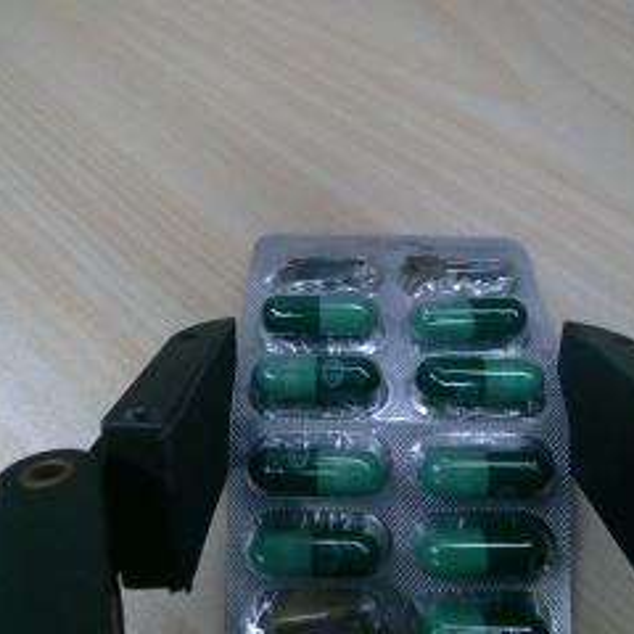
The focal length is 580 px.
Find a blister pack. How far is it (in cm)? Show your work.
Position in the image: (400, 482)
Edge pixels: (233, 434), (566, 434)
Size in pixels = 566 - 233 = 333 px
Real size ≈ 4.7 cm
Depth = focal length * real size / size in pixels = 580 * 4.7 / 333 = 8.2 cm
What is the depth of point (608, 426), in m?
0.07
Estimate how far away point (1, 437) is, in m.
0.10
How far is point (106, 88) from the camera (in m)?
0.14
